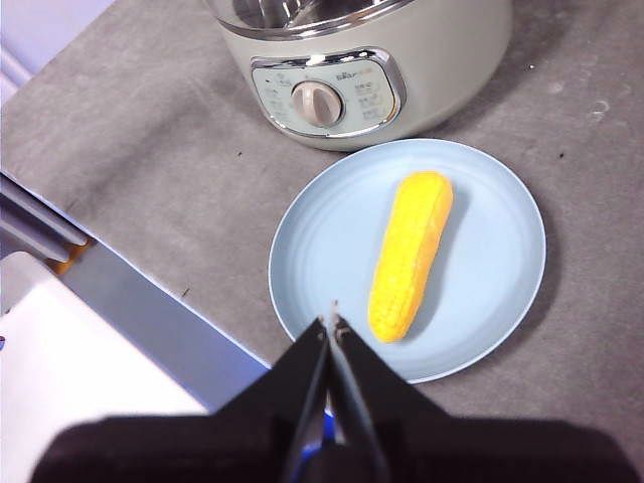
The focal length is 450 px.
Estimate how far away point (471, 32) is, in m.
0.336
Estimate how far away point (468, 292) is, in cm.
31.6
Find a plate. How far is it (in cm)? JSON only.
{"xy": [486, 274], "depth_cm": 31.9}
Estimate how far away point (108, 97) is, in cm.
61.5
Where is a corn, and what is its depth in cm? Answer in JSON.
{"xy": [421, 208], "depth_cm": 32.2}
